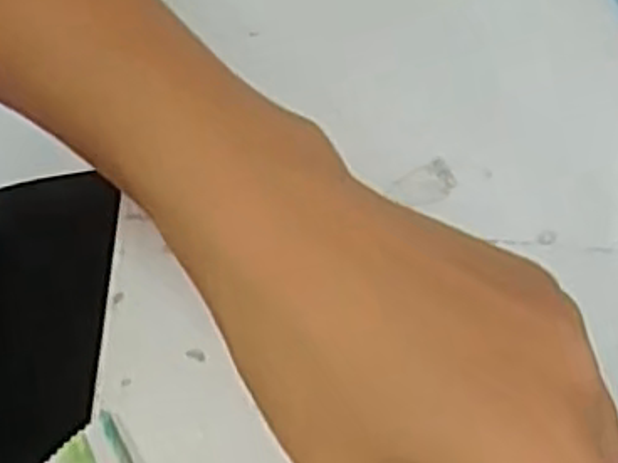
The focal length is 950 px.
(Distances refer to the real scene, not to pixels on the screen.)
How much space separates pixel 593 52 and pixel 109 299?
20.4cm

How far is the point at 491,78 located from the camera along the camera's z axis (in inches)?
14.20

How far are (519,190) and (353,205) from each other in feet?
0.45

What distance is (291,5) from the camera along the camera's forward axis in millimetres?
362

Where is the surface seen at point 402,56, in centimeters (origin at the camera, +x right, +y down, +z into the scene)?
(3.6, -6.7, 36.0)

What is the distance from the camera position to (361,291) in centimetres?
21.3

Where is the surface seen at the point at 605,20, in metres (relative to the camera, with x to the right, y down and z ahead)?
(0.117, -0.083, 0.368)

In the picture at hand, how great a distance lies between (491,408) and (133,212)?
171 mm

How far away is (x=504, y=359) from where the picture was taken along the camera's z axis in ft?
0.67

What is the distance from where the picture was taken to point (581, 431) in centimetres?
20.2

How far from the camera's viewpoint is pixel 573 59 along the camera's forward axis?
0.36 m

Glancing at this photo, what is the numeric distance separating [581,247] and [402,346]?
0.16m

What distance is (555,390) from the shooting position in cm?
20.3

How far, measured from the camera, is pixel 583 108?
359 millimetres

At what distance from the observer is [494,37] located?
14.35 inches

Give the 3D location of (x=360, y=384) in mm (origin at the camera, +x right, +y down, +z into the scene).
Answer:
(11, 33, 209)
